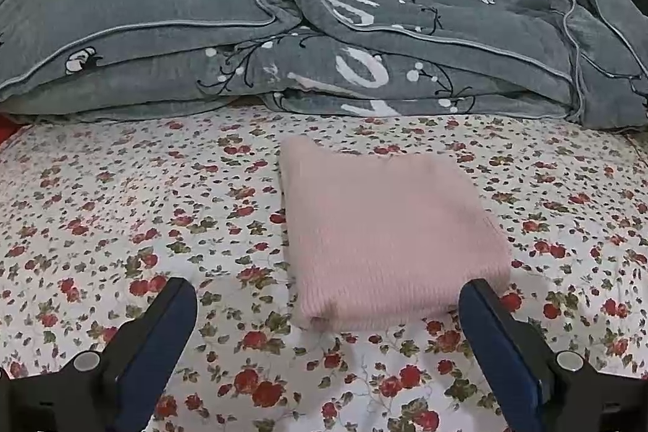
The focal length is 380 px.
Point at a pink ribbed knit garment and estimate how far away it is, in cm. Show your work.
Pixel: (387, 235)
Opposite edges: (288, 237), (490, 219)
Apparent span = √((490 − 288)² + (237 − 219)²) = 203 px
Actual span ≈ 18.8 cm
Distance = focal length × actual span ÷ apparent span = 380 × 18.8 ÷ 203 = 35.2 cm
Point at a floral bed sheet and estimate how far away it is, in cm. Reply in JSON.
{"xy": [19, 263], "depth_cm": 33.9}
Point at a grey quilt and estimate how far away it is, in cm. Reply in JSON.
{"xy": [129, 34], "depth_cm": 55.7}
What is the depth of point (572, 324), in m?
0.291
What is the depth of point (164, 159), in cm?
54.2
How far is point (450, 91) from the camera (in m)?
0.665
